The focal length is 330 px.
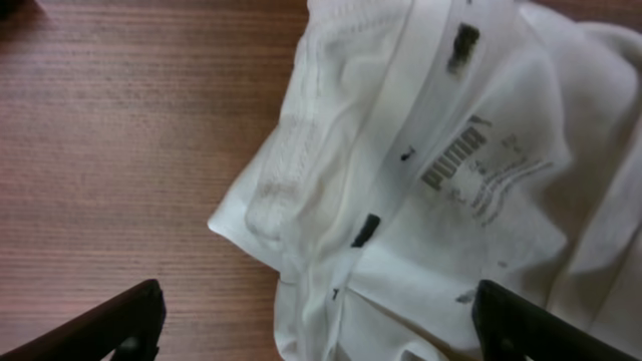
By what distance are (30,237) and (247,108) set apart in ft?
0.36

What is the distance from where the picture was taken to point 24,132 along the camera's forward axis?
0.429 ft

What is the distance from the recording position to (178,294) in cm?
15.6

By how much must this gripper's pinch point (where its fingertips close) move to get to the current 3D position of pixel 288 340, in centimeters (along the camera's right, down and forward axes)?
(-1.5, 4.3, 6.1)

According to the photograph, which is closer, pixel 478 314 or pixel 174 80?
pixel 478 314

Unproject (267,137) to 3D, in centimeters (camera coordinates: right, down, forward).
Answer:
(-2.4, -1.9, 14.5)

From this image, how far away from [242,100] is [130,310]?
0.09m

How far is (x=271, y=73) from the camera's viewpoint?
0.14m

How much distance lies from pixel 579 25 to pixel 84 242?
9.66 inches

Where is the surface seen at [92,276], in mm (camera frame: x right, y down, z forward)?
(-105, 44, 148)

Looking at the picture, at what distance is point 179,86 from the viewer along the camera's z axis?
0.444 feet

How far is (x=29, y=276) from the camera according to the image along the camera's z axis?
0.472 ft

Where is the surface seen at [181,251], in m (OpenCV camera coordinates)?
(-0.066, 0.032, 0.151)

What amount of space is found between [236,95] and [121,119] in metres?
0.05

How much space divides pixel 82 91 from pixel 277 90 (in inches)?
3.09

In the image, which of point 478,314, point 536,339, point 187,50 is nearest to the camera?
point 536,339

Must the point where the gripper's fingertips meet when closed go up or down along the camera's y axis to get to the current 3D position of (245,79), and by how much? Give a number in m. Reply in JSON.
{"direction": "up", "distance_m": 0.077}

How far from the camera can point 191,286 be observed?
15.6 centimetres

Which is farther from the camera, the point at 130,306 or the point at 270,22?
the point at 270,22

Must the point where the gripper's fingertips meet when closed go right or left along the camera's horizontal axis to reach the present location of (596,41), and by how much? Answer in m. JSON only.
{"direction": "right", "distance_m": 0.128}

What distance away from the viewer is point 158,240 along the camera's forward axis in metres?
0.15

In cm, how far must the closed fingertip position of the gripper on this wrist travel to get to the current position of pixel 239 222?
6.1

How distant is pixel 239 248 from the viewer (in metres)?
0.15

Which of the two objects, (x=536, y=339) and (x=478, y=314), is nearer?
(x=536, y=339)

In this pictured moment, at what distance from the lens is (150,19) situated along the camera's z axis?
128 mm

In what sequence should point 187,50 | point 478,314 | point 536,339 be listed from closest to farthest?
point 536,339, point 478,314, point 187,50

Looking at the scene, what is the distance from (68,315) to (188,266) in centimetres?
5.9
